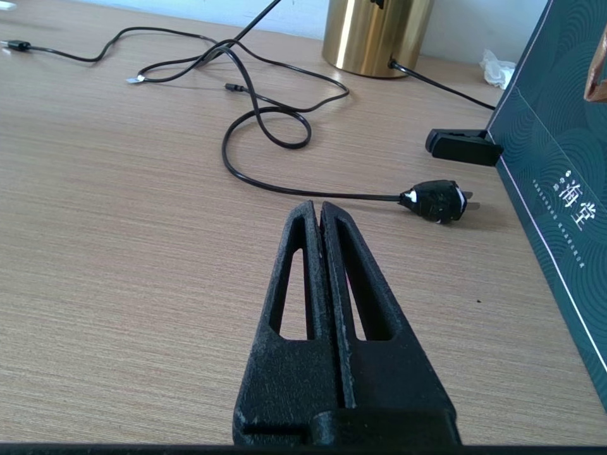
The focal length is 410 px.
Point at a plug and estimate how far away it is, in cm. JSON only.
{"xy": [435, 200], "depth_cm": 30.7}
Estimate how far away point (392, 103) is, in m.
0.469
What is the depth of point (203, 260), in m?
0.256
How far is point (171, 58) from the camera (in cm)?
48.2
